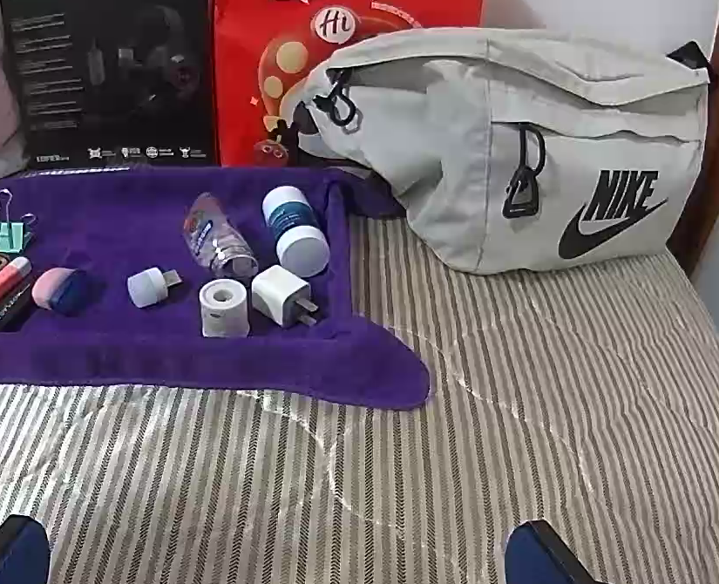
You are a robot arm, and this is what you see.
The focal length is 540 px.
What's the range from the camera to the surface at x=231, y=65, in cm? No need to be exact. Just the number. 44
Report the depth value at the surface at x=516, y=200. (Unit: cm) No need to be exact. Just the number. 37
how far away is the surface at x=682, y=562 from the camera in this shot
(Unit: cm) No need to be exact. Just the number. 24
